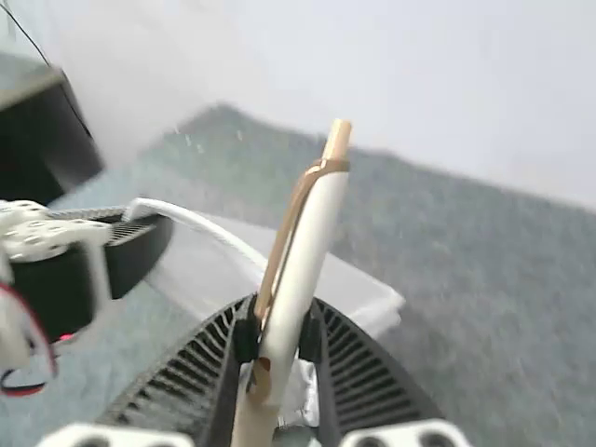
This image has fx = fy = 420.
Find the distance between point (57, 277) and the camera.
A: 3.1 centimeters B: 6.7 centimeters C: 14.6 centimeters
C
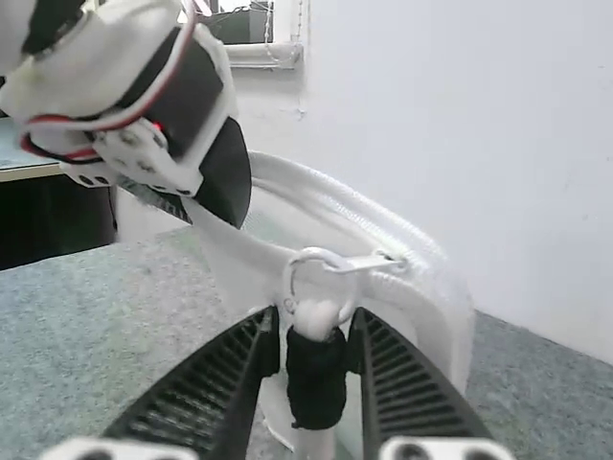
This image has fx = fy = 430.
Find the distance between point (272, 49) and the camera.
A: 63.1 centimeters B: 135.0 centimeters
A
